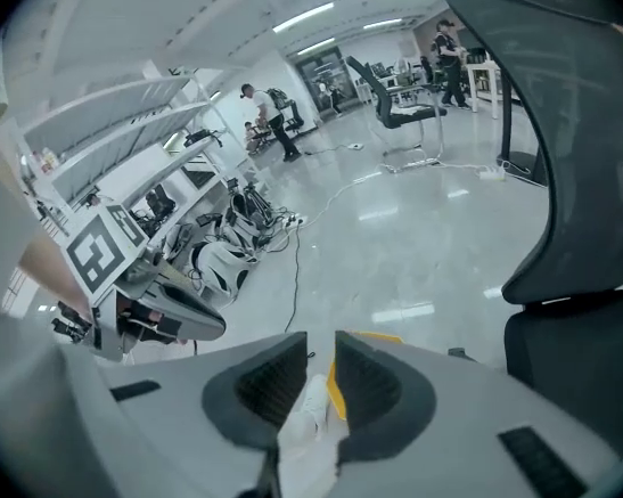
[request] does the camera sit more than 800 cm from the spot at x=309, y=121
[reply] No
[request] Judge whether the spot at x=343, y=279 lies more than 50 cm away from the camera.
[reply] Yes
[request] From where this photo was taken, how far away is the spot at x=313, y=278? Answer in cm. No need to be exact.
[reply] 99 cm, roughly.
